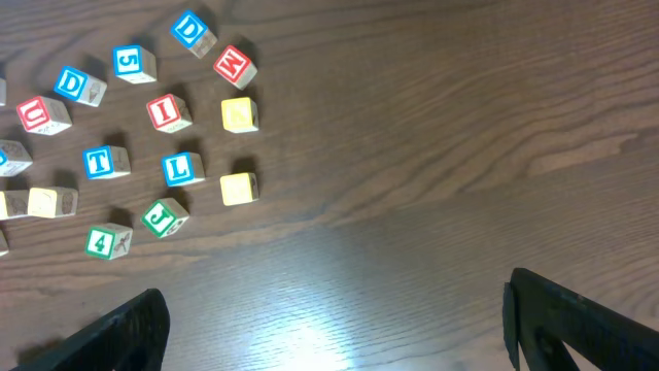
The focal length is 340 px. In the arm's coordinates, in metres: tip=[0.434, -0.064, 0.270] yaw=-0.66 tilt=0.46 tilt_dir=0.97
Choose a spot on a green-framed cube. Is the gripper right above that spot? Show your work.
Green-framed cube: pixel (166, 216)
Where the gripper would land: (335, 223)
Gap right in the picture ≈ -0.179 m
Gap up in the picture ≈ 0.008 m
Picture right, in the arm's axes = (cos(yaw), sin(yaw)) = (cos(-0.66), sin(-0.66)) = (0.790, -0.613)
Picture up, in the arm's axes = (-sin(yaw), cos(yaw)) = (0.613, 0.790)
Move = gap right * picture right + gap up * picture up = -0.179 * (0.790, -0.613) + 0.008 * (0.613, 0.790) = (-0.137, 0.116) m
Target = tip + move = (0.434, -0.064) + (-0.137, 0.116) = (0.297, 0.052) m
Length of the move = sqrt((-0.137)^2 + 0.116^2) = 0.180 m
Lined up (within 0.02 m)? 0.180 >= 0.02, so no
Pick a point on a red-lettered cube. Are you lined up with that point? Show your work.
Red-lettered cube: pixel (44, 116)
Where the gripper would land: (335, 223)
Gap right in the picture ≈ -0.311 m
Gap up in the picture ≈ 0.114 m
Picture right, in the arm's axes = (cos(yaw), sin(yaw)) = (cos(-0.66), sin(-0.66)) = (0.790, -0.613)
Picture up, in the arm's axes = (-sin(yaw), cos(yaw)) = (0.613, 0.790)
Move = gap right * picture right + gap up * picture up = -0.311 * (0.790, -0.613) + 0.114 * (0.613, 0.790) = (-0.176, 0.281) m
Target = tip + move = (0.434, -0.064) + (-0.176, 0.281) = (0.258, 0.217) m
Length of the move = sqrt((-0.176)^2 + 0.281^2) = 0.332 m
Lined up (within 0.02 m)? 0.332 >= 0.02, so no
